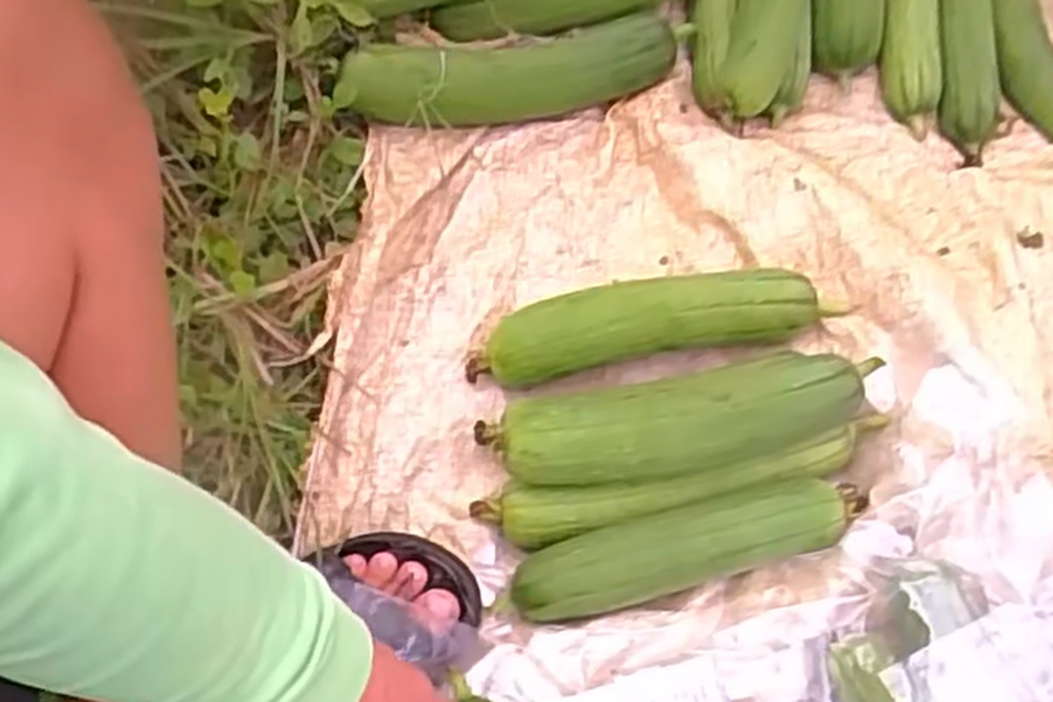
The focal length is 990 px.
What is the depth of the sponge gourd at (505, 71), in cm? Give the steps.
Edges: (334, 97), (676, 59)
Actual span ~ 27.5 cm
Span in the image = sqrt((676 - 334)**2 + (97 - 59)**2) = 344 px
Distance = focal length * actual span / span in the image = 990 * 27.5 / 344 = 79.1 cm
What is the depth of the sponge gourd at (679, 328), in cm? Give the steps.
Edges: (468, 375), (846, 309)
Actual span ~ 27.6 cm
Span in the image = sqrt((846 - 468)**2 + (375 - 309)**2) = 384 px
Distance = focal length * actual span / span in the image = 990 * 27.6 / 384 = 71.2 cm
